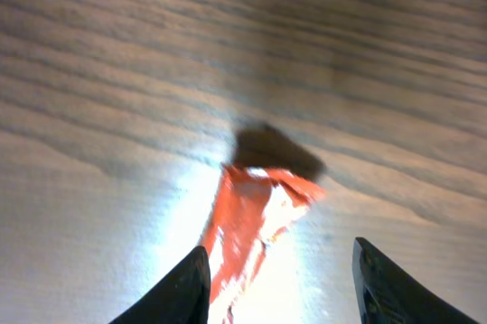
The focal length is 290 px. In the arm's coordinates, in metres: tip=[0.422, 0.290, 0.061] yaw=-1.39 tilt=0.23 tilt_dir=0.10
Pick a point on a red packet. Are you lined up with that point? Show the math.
Red packet: pixel (266, 197)
Going straight down, the gripper lands at: (271, 205)
Error right in the image ≈ -0.002 m
Error up in the image ≈ 0.004 m
Image right, in the arm's axes = (cos(yaw), sin(yaw)) = (cos(-1.39), sin(-1.39)) = (0.180, -0.984)
Image up, in the arm's axes = (-sin(yaw), cos(yaw)) = (0.984, 0.180)
Move = error right × image right + error up × image up = -0.002 × (0.180, -0.984) + 0.004 × (0.984, 0.180) = (0.004, 0.003) m
Goal = tip + move = (0.422, 0.290) + (0.004, 0.003) = (0.426, 0.293) m
Distance to move = √(0.004² + 0.003²) = 0.005 m
Lined up (within 0.02 m)? 0.005 < 0.02, so yes
